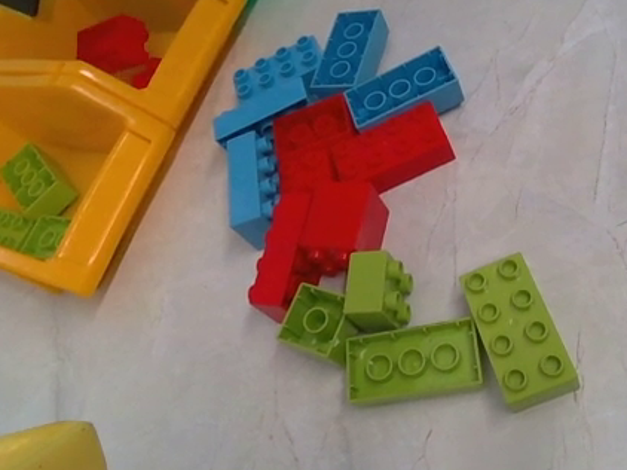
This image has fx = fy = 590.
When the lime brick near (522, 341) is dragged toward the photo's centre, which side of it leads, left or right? left
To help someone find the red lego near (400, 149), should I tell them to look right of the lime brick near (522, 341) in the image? no
